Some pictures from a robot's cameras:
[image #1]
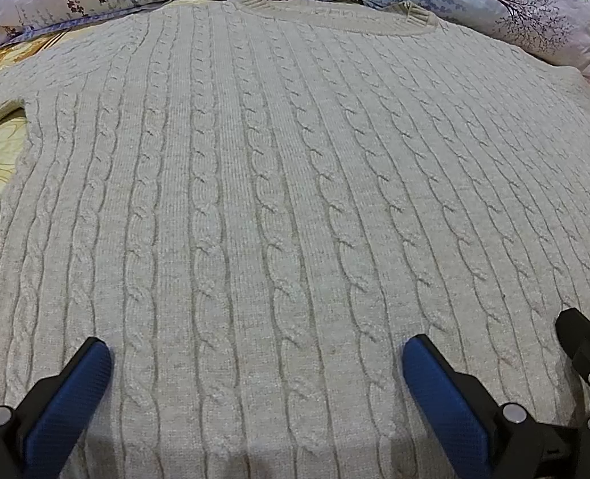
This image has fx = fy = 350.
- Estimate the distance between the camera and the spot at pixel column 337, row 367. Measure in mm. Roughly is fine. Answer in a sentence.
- The spot at pixel column 337, row 367 has a depth from the camera of 109 millimetres.
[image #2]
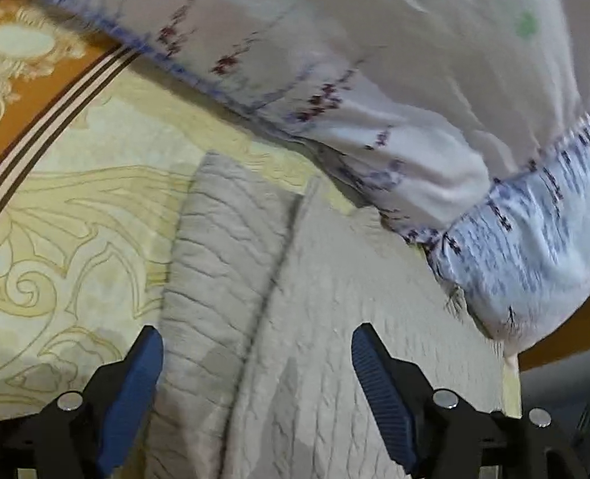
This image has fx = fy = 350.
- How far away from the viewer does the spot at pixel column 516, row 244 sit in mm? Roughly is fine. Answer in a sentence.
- Seen from the camera, the spot at pixel column 516, row 244 lies at a depth of 352 millimetres.
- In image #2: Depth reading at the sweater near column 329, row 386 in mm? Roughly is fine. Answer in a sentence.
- The sweater near column 329, row 386 sits 180 millimetres from the camera.
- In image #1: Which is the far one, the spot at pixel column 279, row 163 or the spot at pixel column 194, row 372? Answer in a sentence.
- Of the spot at pixel column 279, row 163 and the spot at pixel column 194, row 372, the more distant from the viewpoint is the spot at pixel column 279, row 163.
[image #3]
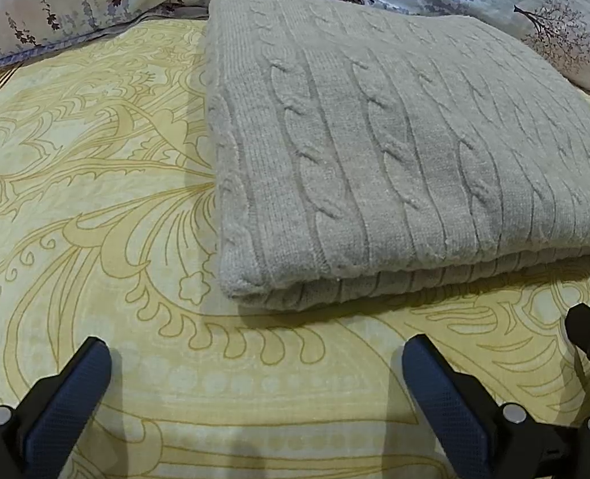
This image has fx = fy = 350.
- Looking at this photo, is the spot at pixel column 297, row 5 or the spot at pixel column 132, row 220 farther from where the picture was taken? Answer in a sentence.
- For the spot at pixel column 297, row 5 versus the spot at pixel column 132, row 220, the deeper object is the spot at pixel column 297, row 5.
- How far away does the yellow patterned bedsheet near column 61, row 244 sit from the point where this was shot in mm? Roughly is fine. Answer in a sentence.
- Relative to the camera, the yellow patterned bedsheet near column 61, row 244 sits at a depth of 123 millimetres.
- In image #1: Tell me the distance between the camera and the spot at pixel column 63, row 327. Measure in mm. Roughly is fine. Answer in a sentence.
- The spot at pixel column 63, row 327 appears at a camera distance of 104 millimetres.
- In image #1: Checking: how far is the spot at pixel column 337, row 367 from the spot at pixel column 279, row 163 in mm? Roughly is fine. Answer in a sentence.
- Going straight from the spot at pixel column 337, row 367 to the spot at pixel column 279, row 163 covers 95 millimetres.
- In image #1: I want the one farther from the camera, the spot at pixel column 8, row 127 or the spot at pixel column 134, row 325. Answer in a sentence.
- As for the spot at pixel column 8, row 127 and the spot at pixel column 134, row 325, the farther away is the spot at pixel column 8, row 127.
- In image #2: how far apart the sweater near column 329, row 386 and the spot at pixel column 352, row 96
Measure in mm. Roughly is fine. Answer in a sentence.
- The distance from the sweater near column 329, row 386 to the spot at pixel column 352, row 96 is 177 millimetres.
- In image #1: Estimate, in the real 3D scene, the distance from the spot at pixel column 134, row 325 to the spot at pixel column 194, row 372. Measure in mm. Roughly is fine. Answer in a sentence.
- A straight line from the spot at pixel column 134, row 325 to the spot at pixel column 194, row 372 would be 27 millimetres long.
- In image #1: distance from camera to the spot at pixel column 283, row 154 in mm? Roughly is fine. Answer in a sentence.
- The depth of the spot at pixel column 283, row 154 is 163 millimetres.
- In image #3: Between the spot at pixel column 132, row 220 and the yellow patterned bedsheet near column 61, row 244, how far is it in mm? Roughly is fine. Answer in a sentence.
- From the yellow patterned bedsheet near column 61, row 244 to the spot at pixel column 132, row 220 it is 33 millimetres.
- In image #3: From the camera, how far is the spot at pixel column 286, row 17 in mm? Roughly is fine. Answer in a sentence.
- Seen from the camera, the spot at pixel column 286, row 17 lies at a depth of 156 millimetres.
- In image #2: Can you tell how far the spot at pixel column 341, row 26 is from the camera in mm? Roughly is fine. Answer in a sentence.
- The estimated depth of the spot at pixel column 341, row 26 from the camera is 165 millimetres.
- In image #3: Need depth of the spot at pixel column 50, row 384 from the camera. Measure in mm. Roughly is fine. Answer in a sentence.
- The estimated depth of the spot at pixel column 50, row 384 from the camera is 70 millimetres.
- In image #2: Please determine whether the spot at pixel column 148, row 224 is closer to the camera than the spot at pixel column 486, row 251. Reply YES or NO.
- YES.
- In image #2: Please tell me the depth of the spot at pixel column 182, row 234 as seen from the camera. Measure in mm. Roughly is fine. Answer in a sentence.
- The camera is separated from the spot at pixel column 182, row 234 by 153 millimetres.
